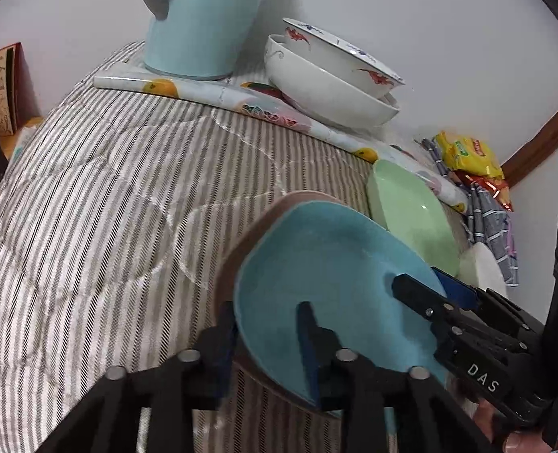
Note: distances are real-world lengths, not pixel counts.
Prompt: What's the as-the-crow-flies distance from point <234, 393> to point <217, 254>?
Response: Approximately 90 millimeters.

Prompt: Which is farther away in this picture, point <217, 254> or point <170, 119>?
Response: Point <170, 119> is further.

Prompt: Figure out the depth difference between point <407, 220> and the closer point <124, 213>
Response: Roughly 133 millimeters.

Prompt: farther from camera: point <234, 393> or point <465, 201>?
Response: The more distant is point <465, 201>.

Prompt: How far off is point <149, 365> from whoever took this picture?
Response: Somewhere near 107 millimeters.

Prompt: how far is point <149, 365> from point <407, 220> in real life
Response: 299 millimeters

